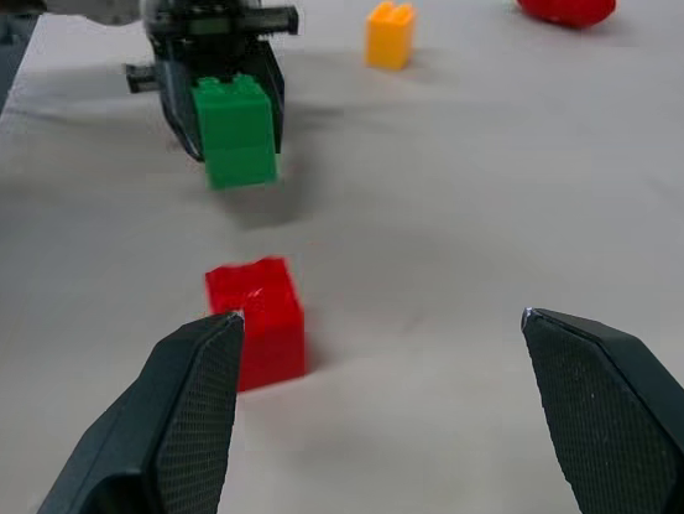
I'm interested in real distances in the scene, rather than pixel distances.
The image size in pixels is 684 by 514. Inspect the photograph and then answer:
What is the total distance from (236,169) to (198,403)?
16.3 centimetres

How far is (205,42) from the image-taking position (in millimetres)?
252

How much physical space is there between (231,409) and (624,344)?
0.068 metres

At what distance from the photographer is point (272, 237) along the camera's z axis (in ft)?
0.788

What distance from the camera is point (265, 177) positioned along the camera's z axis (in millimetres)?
227

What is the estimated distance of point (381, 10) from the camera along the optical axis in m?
0.373

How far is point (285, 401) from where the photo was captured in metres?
0.175

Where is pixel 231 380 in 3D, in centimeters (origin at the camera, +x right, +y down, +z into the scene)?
(-2.1, 2.4, 9.3)

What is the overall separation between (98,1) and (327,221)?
0.200m

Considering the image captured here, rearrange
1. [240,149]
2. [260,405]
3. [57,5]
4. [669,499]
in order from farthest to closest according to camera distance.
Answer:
[57,5]
[240,149]
[260,405]
[669,499]

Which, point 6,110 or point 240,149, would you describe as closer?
point 240,149

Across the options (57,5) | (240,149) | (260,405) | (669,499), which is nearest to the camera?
(669,499)

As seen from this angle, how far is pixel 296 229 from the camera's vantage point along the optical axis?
0.803ft

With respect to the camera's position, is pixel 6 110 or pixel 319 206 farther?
pixel 6 110

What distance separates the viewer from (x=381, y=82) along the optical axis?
0.375m

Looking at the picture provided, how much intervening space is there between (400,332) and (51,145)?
0.238 m

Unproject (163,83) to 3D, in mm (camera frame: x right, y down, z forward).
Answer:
(-84, -82, 234)

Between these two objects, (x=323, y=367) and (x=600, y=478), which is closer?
(x=600, y=478)

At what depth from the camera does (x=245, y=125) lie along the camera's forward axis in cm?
21.3

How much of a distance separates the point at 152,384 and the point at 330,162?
0.232m

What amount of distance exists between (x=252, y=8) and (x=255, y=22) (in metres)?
0.011

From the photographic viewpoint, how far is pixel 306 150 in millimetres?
296

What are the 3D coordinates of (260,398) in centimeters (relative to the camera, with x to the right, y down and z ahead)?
(-2.9, 5.0, 17.5)
